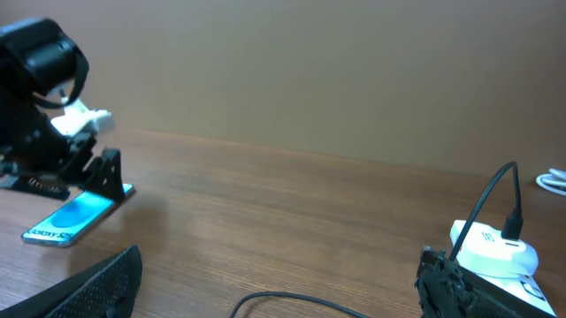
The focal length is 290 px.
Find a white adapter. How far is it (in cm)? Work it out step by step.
Location: (500, 257)
Edge pixels: (490, 275), (506, 239)
Size in pixels = sqrt((506 - 490)^2 + (275 - 239)^2) = 39 px
Actual size: about 4.2 cm
Depth = focal length * actual size / size in pixels = 290 * 4.2 / 39 = 31.2 cm
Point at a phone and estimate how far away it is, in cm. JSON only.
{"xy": [57, 230], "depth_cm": 36.9}
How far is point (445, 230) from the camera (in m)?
0.407
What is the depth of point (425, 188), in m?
0.510
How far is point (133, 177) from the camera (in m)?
0.516
